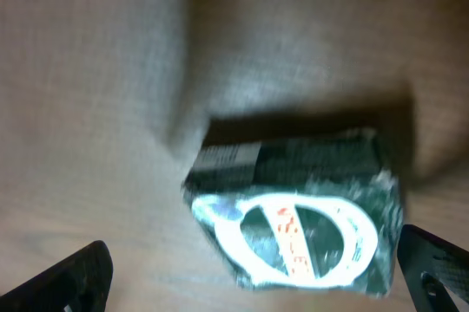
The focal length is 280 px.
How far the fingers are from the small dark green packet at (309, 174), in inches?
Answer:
It measures 1.5 in.
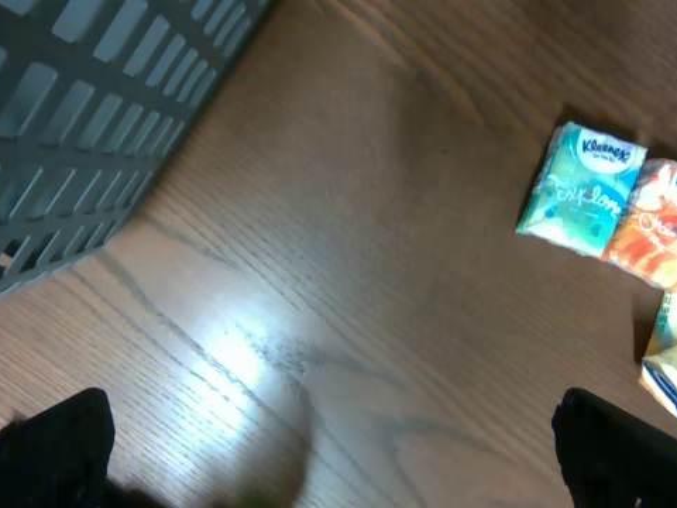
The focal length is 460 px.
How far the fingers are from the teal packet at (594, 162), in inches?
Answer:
It measures 10.4 in.
